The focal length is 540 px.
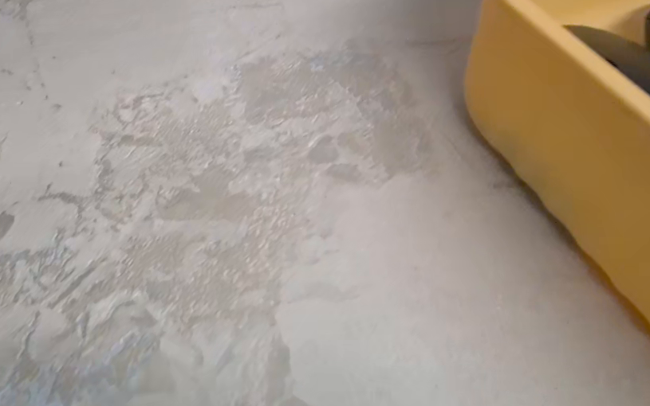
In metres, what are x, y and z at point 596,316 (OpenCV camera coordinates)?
(0.079, 0.033, 0.198)

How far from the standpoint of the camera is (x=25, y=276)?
187 mm

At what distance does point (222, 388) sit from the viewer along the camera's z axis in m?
0.173

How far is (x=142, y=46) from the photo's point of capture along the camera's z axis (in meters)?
0.266

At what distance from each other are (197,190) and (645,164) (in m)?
0.140

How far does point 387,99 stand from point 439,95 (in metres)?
0.021

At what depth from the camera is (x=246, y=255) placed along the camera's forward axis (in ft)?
0.661

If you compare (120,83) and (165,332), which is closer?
(165,332)

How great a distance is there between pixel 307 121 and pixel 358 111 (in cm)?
2.2

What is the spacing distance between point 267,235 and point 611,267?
4.18 inches

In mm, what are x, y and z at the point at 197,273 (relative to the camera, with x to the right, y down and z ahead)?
(-48, 25, 195)

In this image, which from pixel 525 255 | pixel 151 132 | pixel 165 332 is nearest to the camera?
pixel 165 332

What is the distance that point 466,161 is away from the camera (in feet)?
0.762

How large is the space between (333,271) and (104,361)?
0.086m

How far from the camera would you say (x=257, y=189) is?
219mm

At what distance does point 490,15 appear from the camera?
0.651 ft

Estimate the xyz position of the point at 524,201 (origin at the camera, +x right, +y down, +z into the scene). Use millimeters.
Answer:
(67, -1, 222)

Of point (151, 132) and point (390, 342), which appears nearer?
point (390, 342)

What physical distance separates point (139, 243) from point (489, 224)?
0.128 m

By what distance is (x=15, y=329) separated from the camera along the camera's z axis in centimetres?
17.5

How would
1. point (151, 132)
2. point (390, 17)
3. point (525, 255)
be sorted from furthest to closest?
point (390, 17)
point (151, 132)
point (525, 255)

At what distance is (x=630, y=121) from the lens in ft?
0.542
